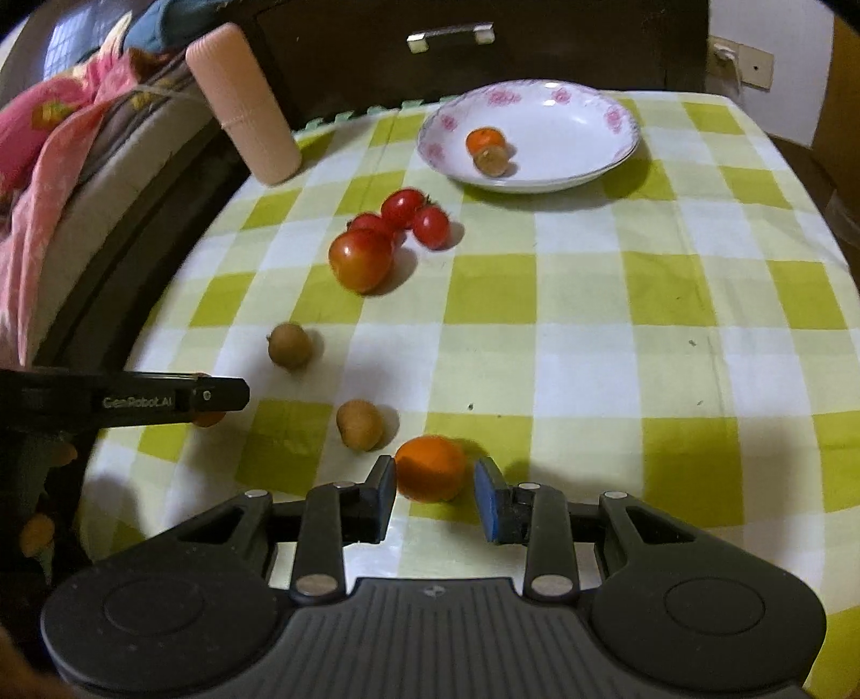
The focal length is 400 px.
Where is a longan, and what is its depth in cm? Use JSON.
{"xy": [492, 161], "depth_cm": 25.9}
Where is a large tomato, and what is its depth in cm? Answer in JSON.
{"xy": [360, 259], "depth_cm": 23.2}
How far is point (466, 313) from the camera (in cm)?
23.2
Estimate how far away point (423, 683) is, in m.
0.038
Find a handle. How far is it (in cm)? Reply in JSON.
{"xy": [450, 35], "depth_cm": 29.0}
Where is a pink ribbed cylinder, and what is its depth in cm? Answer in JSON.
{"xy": [245, 102], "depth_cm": 27.2}
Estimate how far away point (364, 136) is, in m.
0.368
